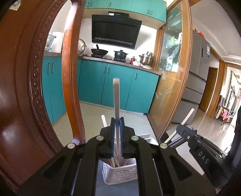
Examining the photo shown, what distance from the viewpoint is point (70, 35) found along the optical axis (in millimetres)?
162

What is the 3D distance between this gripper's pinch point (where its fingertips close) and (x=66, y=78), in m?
0.16

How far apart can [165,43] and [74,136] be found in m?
1.77

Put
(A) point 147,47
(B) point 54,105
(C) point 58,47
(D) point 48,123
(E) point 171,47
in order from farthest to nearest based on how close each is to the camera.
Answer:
1. (A) point 147,47
2. (E) point 171,47
3. (B) point 54,105
4. (C) point 58,47
5. (D) point 48,123

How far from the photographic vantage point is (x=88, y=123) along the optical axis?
1115 mm

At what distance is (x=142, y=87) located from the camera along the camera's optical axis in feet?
4.74

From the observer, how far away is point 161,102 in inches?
47.38

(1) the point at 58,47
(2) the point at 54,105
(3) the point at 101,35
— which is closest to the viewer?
(1) the point at 58,47

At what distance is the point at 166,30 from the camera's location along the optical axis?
1206 mm

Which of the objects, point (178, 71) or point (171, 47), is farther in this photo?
point (171, 47)

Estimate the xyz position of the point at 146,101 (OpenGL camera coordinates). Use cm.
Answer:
(51.4, -7.0, -152.4)

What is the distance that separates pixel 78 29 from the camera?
176mm

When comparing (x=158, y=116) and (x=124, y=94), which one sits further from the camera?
(x=124, y=94)

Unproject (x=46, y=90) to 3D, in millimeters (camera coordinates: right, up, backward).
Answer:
(-613, 61, -645)

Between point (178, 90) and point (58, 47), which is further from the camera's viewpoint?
point (178, 90)

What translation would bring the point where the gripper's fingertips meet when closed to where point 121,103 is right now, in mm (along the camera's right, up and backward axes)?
(96, -66, -1413)

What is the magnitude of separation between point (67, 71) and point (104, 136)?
0.583 ft

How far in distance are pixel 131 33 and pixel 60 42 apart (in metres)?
1.25

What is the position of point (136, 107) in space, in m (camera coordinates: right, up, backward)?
(0.345, -0.179, -1.566)

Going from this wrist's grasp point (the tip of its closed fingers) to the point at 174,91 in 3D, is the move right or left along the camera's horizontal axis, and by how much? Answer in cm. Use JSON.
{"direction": "right", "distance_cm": 68.9}

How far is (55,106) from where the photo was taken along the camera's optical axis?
2.797 feet

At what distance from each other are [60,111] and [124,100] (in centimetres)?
100.0

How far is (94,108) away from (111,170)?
139.6 cm

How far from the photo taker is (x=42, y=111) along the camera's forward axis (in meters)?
0.12

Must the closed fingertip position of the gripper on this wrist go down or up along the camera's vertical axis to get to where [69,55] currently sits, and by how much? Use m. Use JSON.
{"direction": "up", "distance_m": 0.131}

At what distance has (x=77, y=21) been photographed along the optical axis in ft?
0.54

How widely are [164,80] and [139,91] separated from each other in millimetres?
431
